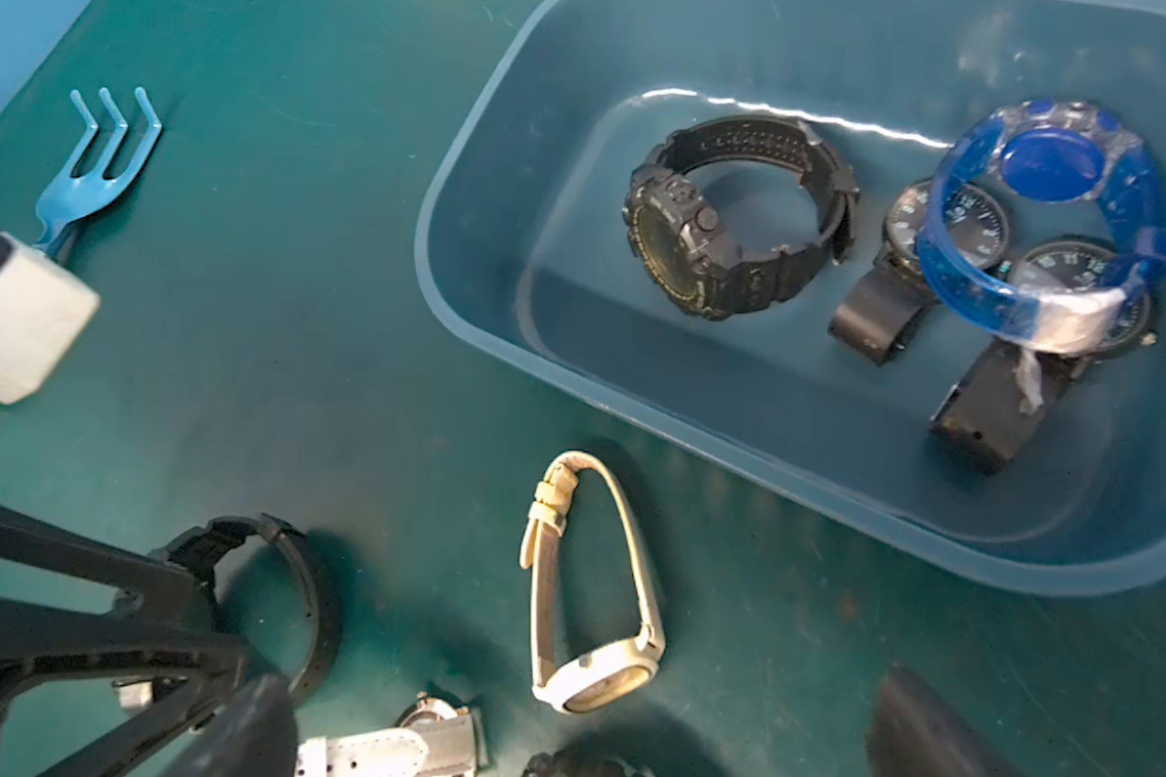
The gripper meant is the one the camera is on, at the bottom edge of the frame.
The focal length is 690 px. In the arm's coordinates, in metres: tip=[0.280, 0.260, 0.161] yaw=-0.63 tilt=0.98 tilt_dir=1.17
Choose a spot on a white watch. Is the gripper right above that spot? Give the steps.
White watch: at (576, 686)
Going straight down, the gripper lands at: (711, 734)
Offset right in the image ≈ -0.035 m
Offset up in the image ≈ 0.013 m
Image right, in the arm's axes = (cos(yaw), sin(yaw)) = (cos(-0.63), sin(-0.63)) = (0.808, -0.589)
Image up, in the arm's axes = (-sin(yaw), cos(yaw)) = (0.589, 0.808)
Move = offset right * image right + offset up * image up = -0.035 * (0.808, -0.589) + 0.013 * (0.589, 0.808) = (-0.021, 0.031) m
Goal = tip + move = (0.280, 0.260) + (-0.021, 0.031) = (0.259, 0.291) m
Length of the move = sqrt((-0.021)^2 + 0.031^2) = 0.037 m
Lined up (within 0.02 m)? 0.037 >= 0.02, so no
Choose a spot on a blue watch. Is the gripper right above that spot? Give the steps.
Blue watch: at (1053, 148)
Going straight down, the gripper lands at: (711, 734)
Offset right in the image ≈ 0.130 m
Offset up in the image ≈ 0.161 m
Image right, in the arm's axes = (cos(yaw), sin(yaw)) = (cos(-0.63), sin(-0.63)) = (0.808, -0.589)
Image up, in the arm's axes = (-sin(yaw), cos(yaw)) = (0.589, 0.808)
Move = offset right * image right + offset up * image up = 0.130 * (0.808, -0.589) + 0.161 * (0.589, 0.808) = (0.200, 0.054) m
Goal = tip + move = (0.280, 0.260) + (0.200, 0.054) = (0.480, 0.314) m
Length of the move = sqrt(0.200^2 + 0.054^2) = 0.207 m
Lined up (within 0.02 m)? 0.207 >= 0.02, so no
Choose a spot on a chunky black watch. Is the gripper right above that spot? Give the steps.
Chunky black watch: at (712, 276)
Going straight down, the gripper lands at: (711, 734)
Offset right in the image ≈ 0.018 m
Offset up in the image ≈ 0.132 m
Image right, in the arm's axes = (cos(yaw), sin(yaw)) = (cos(-0.63), sin(-0.63)) = (0.808, -0.589)
Image up, in the arm's axes = (-sin(yaw), cos(yaw)) = (0.589, 0.808)
Move = offset right * image right + offset up * image up = 0.018 * (0.808, -0.589) + 0.132 * (0.589, 0.808) = (0.092, 0.096) m
Goal = tip + move = (0.280, 0.260) + (0.092, 0.096) = (0.372, 0.356) m
Length of the move = sqrt(0.092^2 + 0.096^2) = 0.133 m
Lined up (within 0.02 m)? 0.133 >= 0.02, so no
